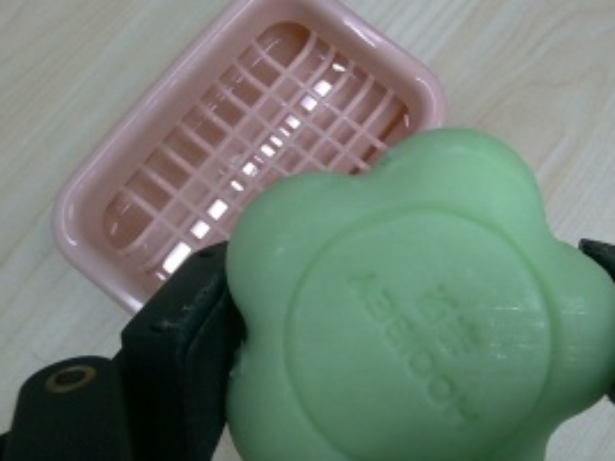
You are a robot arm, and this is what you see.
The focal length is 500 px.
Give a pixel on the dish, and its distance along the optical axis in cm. [141, 191], 18.3 cm
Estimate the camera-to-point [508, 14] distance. 19.9 cm
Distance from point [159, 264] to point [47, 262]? 4.9 cm
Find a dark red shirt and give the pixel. I can't tell, because I don't see any dark red shirt.
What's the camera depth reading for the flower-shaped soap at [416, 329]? 6.9 cm
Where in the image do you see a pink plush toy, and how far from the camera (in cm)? I can't find the pink plush toy in this picture.
